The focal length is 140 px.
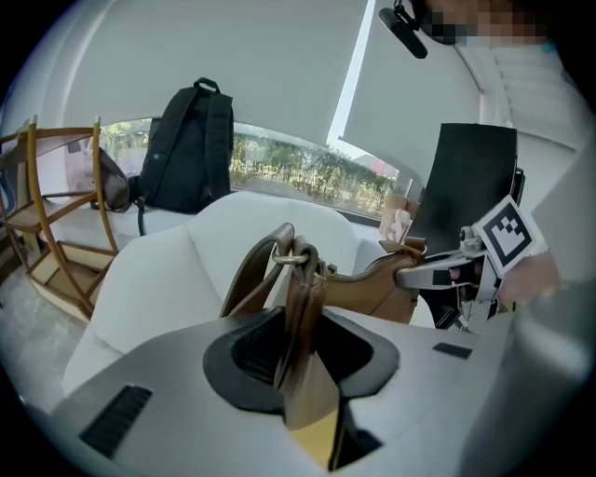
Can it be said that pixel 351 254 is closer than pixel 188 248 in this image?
No

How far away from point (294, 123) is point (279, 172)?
0.408 m

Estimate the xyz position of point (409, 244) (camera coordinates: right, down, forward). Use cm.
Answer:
(17.6, 1.1, 19.2)

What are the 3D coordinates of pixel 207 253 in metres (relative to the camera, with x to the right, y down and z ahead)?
(-0.187, 0.033, 0.255)

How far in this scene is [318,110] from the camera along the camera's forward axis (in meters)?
0.516

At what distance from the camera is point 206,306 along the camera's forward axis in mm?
225

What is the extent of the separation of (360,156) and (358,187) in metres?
0.281

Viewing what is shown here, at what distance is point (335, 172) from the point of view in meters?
0.948

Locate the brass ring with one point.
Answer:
(291, 258)

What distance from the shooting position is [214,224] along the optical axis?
0.270 m

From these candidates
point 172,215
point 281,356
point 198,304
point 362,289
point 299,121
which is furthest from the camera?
point 299,121

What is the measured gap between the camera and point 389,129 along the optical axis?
1.848 ft

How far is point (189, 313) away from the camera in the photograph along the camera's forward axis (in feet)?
0.636

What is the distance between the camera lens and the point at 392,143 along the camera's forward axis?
606mm

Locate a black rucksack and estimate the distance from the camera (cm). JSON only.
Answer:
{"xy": [191, 150], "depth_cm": 36.9}

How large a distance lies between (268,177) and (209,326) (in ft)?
3.287

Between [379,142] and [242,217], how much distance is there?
76.9 centimetres

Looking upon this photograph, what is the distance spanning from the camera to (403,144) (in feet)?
2.022

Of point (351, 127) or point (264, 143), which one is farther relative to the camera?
point (264, 143)
